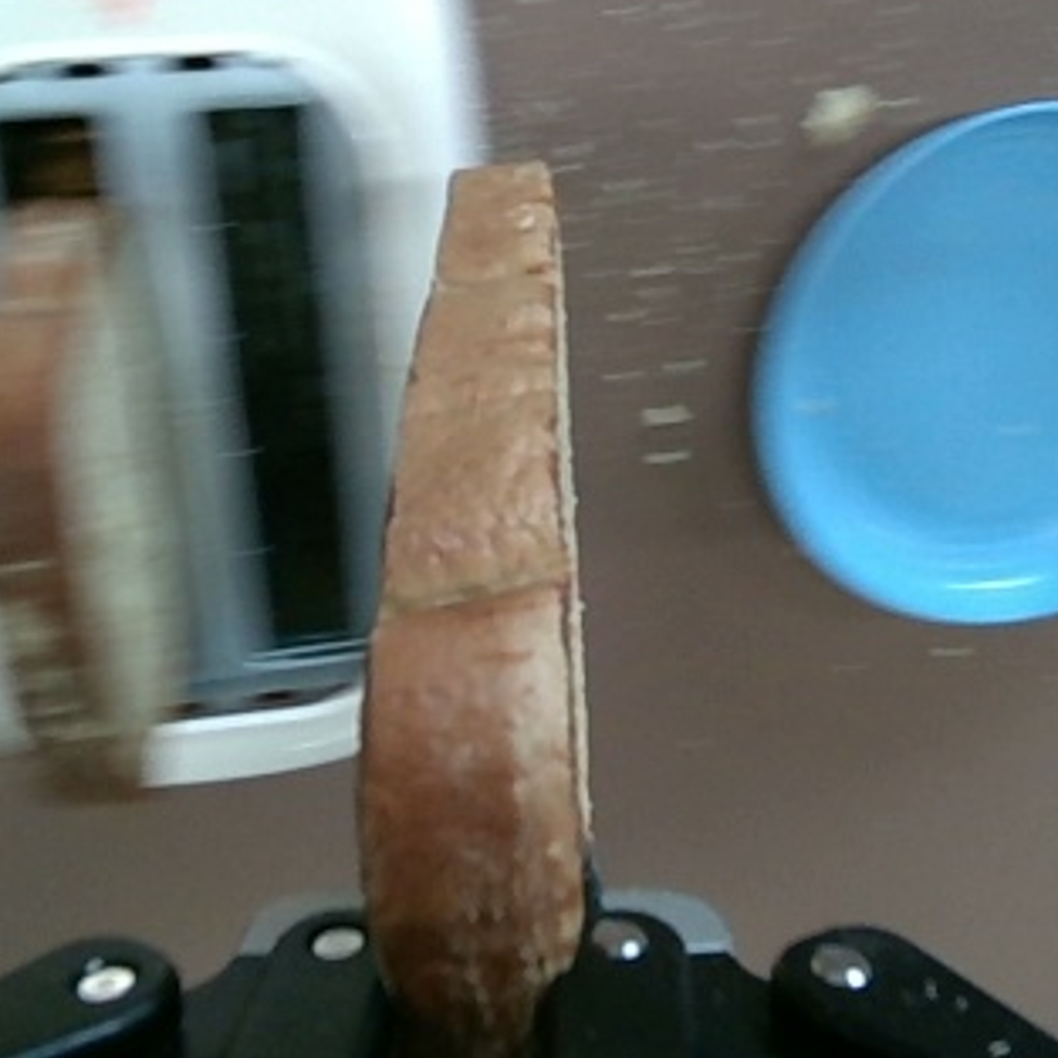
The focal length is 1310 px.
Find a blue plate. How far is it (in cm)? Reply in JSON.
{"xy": [1029, 359], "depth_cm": 49.1}
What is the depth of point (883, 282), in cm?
46.9
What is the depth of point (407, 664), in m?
0.105
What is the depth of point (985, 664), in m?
0.537
